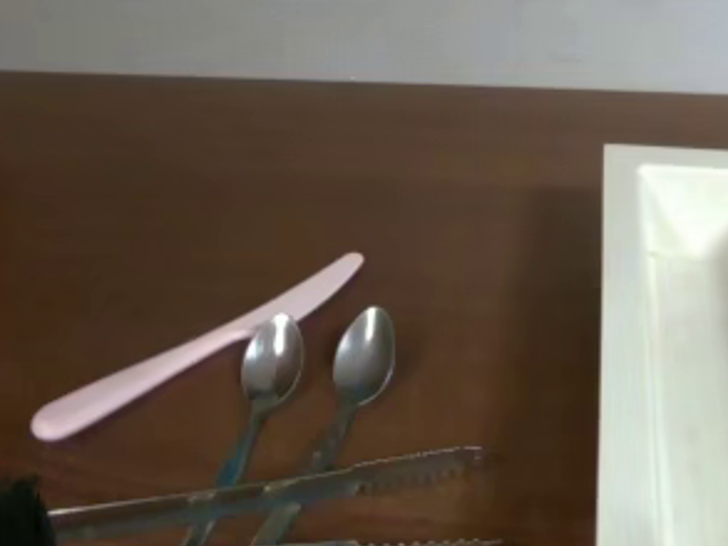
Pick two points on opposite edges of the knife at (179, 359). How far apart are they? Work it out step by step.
True size: about 16.4 cm
Edges: (33, 433), (353, 273)
Size in the image = sqrt((353 - 33)^2 + (433 - 273)^2) = 358 px
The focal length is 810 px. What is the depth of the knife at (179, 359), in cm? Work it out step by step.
Distance from the camera = focal length * true size / size in the image = 810 * 16.4 / 358 = 37.1 cm
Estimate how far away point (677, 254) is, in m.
0.426
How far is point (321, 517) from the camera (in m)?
0.297
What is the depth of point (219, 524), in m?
0.295
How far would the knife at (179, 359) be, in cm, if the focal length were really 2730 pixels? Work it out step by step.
Distance from the camera = focal length * true size / size in the image = 2730 * 16.4 / 358 = 125.1 cm
